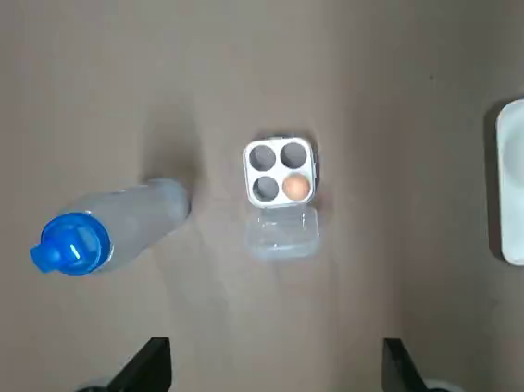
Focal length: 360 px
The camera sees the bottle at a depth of 36.1 cm.
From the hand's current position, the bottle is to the left.
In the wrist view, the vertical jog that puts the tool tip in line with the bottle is 1.9 cm up.
